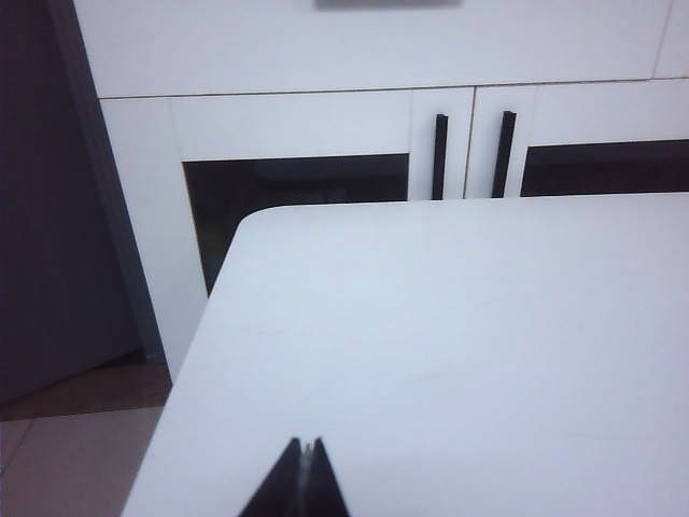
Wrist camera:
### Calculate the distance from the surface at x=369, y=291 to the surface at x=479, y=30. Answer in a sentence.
From the surface at x=369, y=291 to the surface at x=479, y=30 it is 314 millimeters.

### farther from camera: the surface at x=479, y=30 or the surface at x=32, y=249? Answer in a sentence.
For the surface at x=479, y=30 versus the surface at x=32, y=249, the deeper object is the surface at x=32, y=249.

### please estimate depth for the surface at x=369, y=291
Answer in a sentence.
From the lens, the surface at x=369, y=291 is about 386 millimeters away.

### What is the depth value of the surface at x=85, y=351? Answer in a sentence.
The picture puts the surface at x=85, y=351 at a depth of 1422 millimeters.

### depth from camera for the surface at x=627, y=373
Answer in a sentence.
The distance between the lens and the surface at x=627, y=373 is 300 millimeters.

